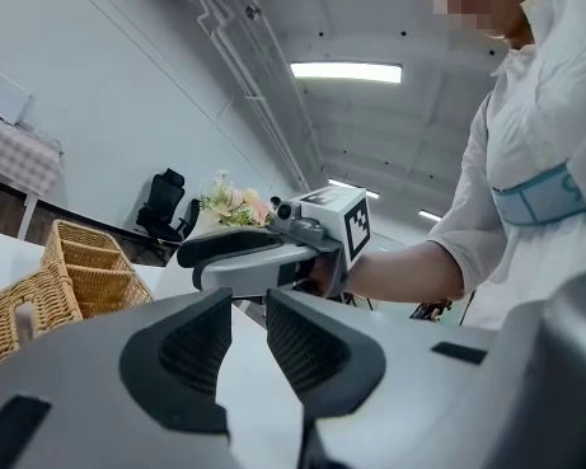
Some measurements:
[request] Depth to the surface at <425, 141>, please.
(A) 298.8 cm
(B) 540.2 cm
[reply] (A) 298.8 cm
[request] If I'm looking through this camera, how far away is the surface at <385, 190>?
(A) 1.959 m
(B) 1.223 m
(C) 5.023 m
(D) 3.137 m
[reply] (C) 5.023 m
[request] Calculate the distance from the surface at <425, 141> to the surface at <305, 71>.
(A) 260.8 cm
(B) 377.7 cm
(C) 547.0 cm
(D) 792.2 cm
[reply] (A) 260.8 cm
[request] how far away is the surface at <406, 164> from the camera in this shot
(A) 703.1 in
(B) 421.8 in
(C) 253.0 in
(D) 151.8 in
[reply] (D) 151.8 in
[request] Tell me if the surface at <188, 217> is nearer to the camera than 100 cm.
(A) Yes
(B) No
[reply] (B) No
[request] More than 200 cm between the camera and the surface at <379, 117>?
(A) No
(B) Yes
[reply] (B) Yes
